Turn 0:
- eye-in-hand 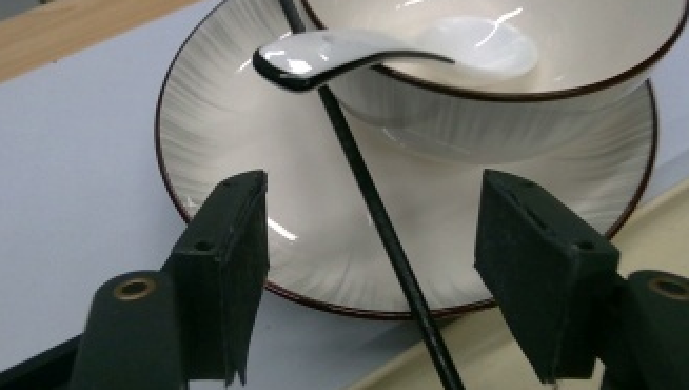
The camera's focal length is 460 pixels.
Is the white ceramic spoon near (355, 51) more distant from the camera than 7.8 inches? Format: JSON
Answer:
{"answer": false}
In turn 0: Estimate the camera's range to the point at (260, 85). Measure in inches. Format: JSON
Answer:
{"answer_in": 8.0}
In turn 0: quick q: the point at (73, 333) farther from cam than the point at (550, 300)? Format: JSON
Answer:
{"answer": true}
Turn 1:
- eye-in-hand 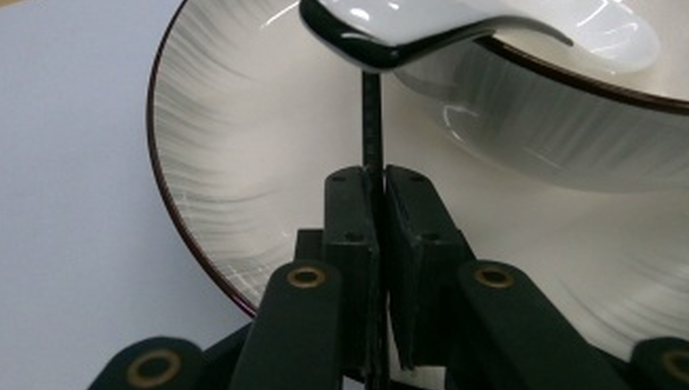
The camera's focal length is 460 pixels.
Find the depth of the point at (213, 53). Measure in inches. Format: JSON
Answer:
{"answer_in": 5.8}
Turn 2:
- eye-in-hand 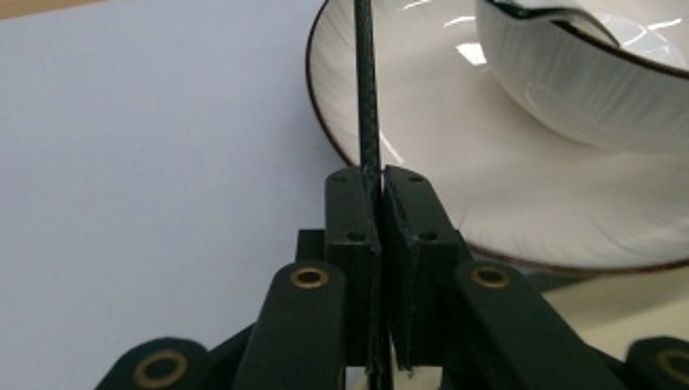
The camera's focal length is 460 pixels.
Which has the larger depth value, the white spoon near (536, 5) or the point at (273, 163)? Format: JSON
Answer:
{"answer": "point at (273, 163)"}
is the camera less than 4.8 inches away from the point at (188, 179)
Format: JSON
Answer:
{"answer": false}
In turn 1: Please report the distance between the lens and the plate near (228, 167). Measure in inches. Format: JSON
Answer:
{"answer_in": 5.3}
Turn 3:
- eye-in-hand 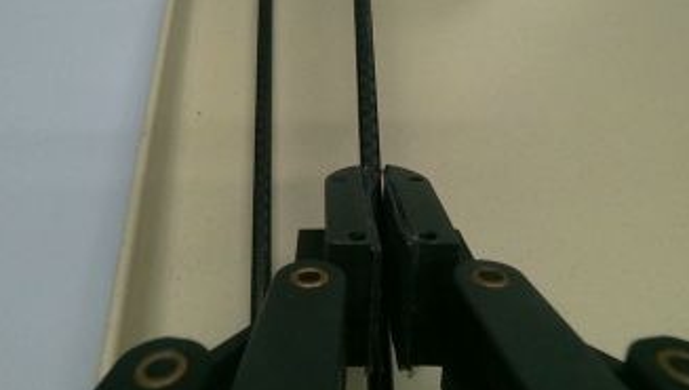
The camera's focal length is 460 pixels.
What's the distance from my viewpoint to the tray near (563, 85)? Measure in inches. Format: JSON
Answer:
{"answer_in": 7.0}
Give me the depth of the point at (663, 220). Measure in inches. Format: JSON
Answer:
{"answer_in": 5.7}
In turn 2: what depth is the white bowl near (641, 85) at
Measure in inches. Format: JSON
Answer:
{"answer_in": 4.8}
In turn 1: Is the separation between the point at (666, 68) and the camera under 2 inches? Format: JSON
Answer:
{"answer": false}
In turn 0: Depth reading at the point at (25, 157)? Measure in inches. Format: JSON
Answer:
{"answer_in": 8.1}
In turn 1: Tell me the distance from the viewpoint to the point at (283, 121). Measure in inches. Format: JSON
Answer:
{"answer_in": 5.9}
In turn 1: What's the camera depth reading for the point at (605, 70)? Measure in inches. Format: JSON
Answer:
{"answer_in": 5.1}
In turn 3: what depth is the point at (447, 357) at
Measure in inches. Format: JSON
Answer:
{"answer_in": 3.0}
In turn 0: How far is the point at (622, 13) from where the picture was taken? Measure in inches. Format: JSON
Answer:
{"answer_in": 5.9}
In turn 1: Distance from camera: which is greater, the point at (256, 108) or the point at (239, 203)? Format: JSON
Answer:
{"answer": "point at (256, 108)"}
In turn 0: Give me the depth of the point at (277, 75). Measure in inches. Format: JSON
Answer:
{"answer_in": 3.7}
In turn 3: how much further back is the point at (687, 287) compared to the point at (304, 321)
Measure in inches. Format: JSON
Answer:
{"answer_in": 2.8}
